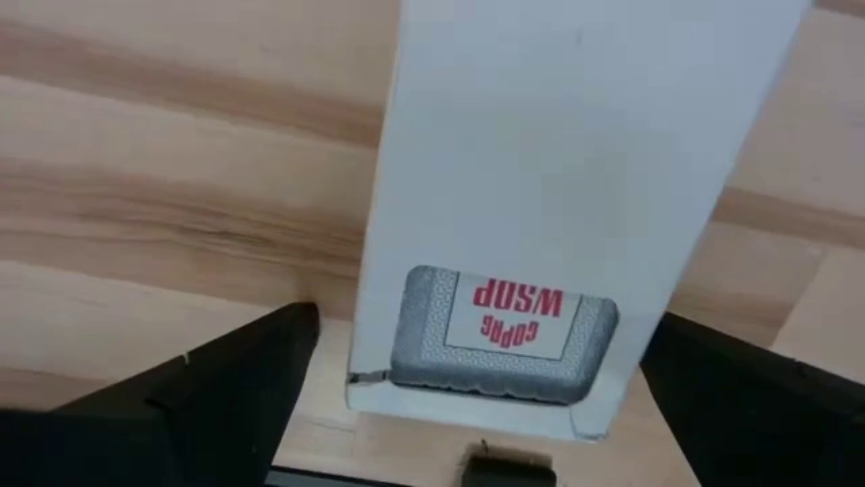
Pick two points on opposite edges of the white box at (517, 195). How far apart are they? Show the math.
True size ≈ 5.1 cm
Endpoints: (376, 174), (706, 223)
Apparent size = sqrt((706 - 376)^2 + (223 - 174)^2) = 334 px
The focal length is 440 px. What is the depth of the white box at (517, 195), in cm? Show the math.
Distance = focal length * true size / apparent size = 440 * 5.1 / 334 = 6.7 cm
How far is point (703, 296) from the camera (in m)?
0.10
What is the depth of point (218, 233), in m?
0.09
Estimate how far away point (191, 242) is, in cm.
9.3
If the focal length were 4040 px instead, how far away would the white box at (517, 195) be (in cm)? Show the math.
Distance = focal length * true size / apparent size = 4040 * 5.1 / 334 = 61.7 cm
